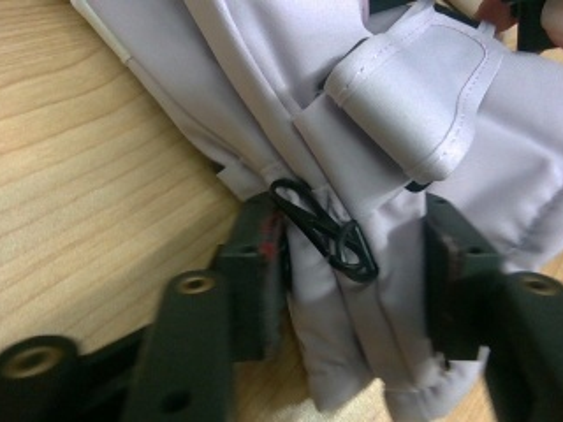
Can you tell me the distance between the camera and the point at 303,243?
9.0 centimetres

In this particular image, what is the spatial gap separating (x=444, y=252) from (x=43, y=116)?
0.109 metres

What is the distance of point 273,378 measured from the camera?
0.102 metres

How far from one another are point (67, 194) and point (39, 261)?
0.018m

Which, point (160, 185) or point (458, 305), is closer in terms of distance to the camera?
point (458, 305)

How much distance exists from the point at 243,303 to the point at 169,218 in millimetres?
46

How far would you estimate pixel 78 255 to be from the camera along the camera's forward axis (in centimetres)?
9.8

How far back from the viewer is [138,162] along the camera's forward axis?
0.369 feet

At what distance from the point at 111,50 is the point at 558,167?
13.6cm

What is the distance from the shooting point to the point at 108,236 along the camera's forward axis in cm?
10.2

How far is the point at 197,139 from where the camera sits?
11.6 cm

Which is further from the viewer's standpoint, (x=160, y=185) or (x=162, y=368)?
(x=160, y=185)

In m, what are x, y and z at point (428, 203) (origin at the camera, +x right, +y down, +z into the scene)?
(0.036, -0.002, 0.091)

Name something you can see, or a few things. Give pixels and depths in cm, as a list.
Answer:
- small black clip [328,231]: 8.6 cm

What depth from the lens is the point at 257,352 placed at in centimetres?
7.5

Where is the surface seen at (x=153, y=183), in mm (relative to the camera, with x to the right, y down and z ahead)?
(-36, -8, 112)

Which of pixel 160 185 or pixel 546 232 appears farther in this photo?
pixel 160 185

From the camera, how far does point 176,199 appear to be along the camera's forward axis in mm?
112
